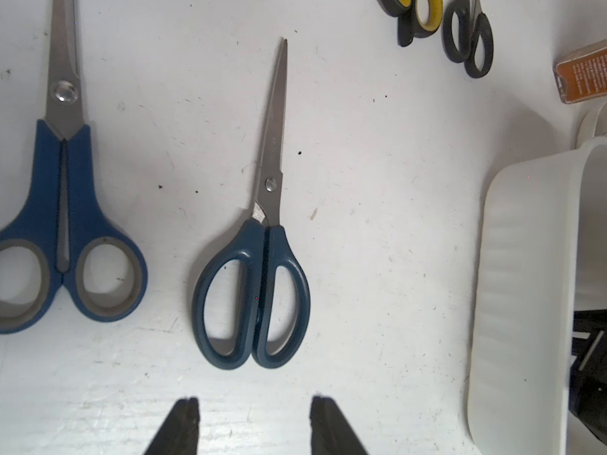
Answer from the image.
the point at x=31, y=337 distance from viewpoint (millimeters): 126
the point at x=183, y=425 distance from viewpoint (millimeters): 79
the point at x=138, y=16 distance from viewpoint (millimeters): 150
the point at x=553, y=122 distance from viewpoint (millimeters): 379
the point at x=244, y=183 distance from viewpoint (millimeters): 182
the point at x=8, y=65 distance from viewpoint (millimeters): 121
